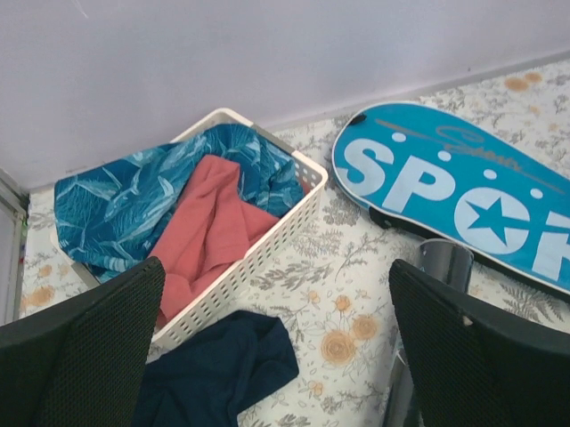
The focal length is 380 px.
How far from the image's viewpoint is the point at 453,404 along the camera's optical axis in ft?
0.31

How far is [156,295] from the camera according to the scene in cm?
13.9

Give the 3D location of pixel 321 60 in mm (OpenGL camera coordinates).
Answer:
(58, 238, -599)

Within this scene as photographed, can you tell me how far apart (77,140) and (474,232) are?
575 mm

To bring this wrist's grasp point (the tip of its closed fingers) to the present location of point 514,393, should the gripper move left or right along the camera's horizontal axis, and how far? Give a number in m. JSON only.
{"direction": "right", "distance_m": 0.045}

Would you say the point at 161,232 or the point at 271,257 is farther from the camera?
the point at 271,257

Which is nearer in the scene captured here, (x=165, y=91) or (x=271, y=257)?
(x=271, y=257)

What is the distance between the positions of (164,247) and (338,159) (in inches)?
11.39

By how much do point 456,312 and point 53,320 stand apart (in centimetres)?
9.4

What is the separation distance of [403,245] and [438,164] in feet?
0.43

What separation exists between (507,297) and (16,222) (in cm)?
70.5

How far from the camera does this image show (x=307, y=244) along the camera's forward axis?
1.724 ft

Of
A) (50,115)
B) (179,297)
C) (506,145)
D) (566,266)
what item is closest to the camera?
(179,297)

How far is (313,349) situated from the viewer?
44.6 centimetres

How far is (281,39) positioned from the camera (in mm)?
548

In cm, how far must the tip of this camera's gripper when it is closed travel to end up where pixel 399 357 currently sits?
29.8

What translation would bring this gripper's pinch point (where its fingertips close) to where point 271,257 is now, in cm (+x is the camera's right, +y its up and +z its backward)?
(-1.5, -3.8, -35.9)

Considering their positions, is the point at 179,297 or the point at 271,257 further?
the point at 271,257

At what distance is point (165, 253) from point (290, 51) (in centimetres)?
35.4

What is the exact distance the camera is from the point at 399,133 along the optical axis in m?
0.59

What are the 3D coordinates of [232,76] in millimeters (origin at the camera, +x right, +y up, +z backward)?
(-79, 205, -571)

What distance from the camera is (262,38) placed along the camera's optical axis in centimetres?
53.7

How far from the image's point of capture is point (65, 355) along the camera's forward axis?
3.18 inches

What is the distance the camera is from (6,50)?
17.68 inches

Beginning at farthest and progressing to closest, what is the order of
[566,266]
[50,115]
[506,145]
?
[506,145] > [50,115] > [566,266]

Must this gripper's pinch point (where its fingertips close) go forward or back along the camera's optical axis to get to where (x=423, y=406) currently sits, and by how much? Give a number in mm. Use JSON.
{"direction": "back", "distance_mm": 36}

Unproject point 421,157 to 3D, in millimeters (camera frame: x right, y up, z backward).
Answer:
(198, 82, -556)
